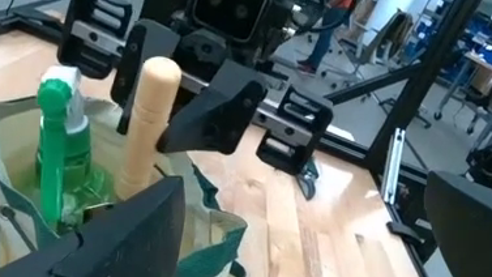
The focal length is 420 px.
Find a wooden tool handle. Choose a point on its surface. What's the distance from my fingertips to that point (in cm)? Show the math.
Where the fingertips would meet: pixel (302, 188), depth ≈ 11.0 cm
Wooden tool handle: pixel (159, 81), depth ≈ 18.4 cm
Ahead = object depth - fingertip depth = 18.4 - 11.0 = 7.4 cm
Right of the fingertips ≈ -5.5 cm
Down from the fingertips ≈ -3.3 cm
Straight-line distance = sqrt(ahead^2 + right^2 + down^2) = sqrt(7.4^2 + (-5.5)^2 + (-3.3)^2) = 9.8 cm
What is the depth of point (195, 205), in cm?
27.1
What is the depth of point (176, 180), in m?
0.102
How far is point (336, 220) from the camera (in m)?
0.629
